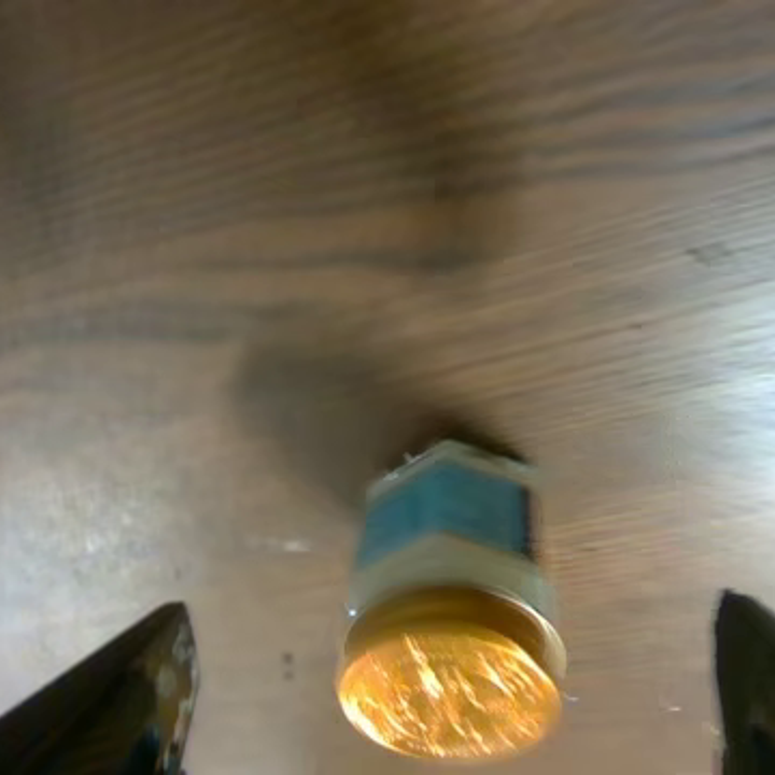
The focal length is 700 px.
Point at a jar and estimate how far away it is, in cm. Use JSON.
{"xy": [451, 608], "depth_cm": 11.7}
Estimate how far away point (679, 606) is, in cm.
17.7
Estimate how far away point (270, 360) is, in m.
0.15
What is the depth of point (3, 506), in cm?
18.1
